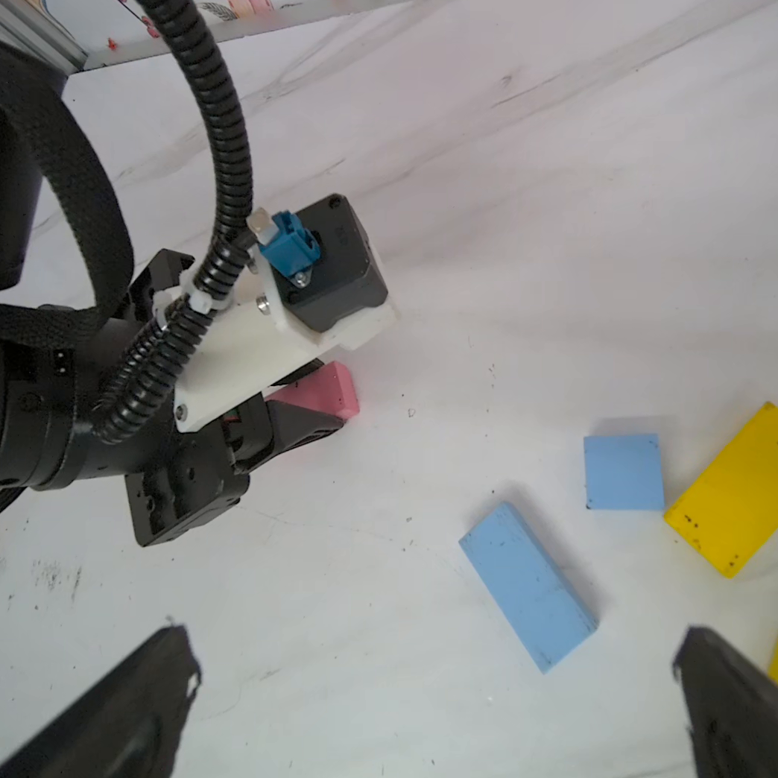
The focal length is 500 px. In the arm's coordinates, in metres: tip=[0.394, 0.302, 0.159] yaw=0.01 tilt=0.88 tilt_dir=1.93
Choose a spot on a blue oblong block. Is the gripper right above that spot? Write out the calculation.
Blue oblong block: pixel (527, 585)
Where the gripper would land: (550, 616)
Error right in the image ≈ -0.009 m
Error up in the image ≈ 0.011 m
Image right, in the arm's axes = (cos(yaw), sin(yaw)) = (cos(0.01), sin(0.01)) = (1.000, 0.010)
Image up, in the arm's axes = (-sin(yaw), cos(yaw)) = (-0.010, 1.000)
Move = error right × image right + error up × image up = -0.009 × (1.000, 0.010) + 0.011 × (-0.010, 1.000) = (-0.009, 0.011) m
Target = tip + move = (0.394, 0.302) + (-0.009, 0.011) = (0.385, 0.313) m
Distance to move = √((-0.009)² + 0.011²) = 0.014 m
Lined up (within 0.02 m)? 0.014 < 0.02, so yes
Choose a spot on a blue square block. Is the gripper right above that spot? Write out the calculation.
Blue square block: pixel (624, 471)
Where the gripper would land: (550, 616)
Error right in the image ≈ 0.036 m
Error up in the image ≈ 0.055 m
Image right, in the arm's axes = (cos(yaw), sin(yaw)) = (cos(0.01), sin(0.01)) = (1.000, 0.010)
Image up, in the arm's axes = (-sin(yaw), cos(yaw)) = (-0.010, 1.000)
Move = error right × image right + error up × image up = 0.036 × (1.000, 0.010) + 0.055 × (-0.010, 1.000) = (0.035, 0.055) m
Target = tip + move = (0.394, 0.302) + (0.035, 0.055) = (0.429, 0.357) m
Distance to move = √(0.035² + 0.055²) = 0.065 m
Lined up (within 0.02 m)? 0.065 ≥ 0.02, so no
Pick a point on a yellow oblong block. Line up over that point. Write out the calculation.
Yellow oblong block: pixel (752, 488)
Where the gripper would land: (550, 616)
Error right in the image ≈ 0.080 m
Error up in the image ≈ 0.045 m
Image right, in the arm's axes = (cos(yaw), sin(yaw)) = (cos(0.01), sin(0.01)) = (1.000, 0.010)
Image up, in the arm's axes = (-sin(yaw), cos(yaw)) = (-0.010, 1.000)
Move = error right × image right + error up × image up = 0.080 × (1.000, 0.010) + 0.045 × (-0.010, 1.000) = (0.080, 0.046) m
Target = tip + move = (0.394, 0.302) + (0.080, 0.046) = (0.474, 0.348) m
Distance to move = √(0.080² + 0.046²) = 0.092 m
Lined up before the move (within 0.02 m)? 0.092 ≥ 0.02, so no
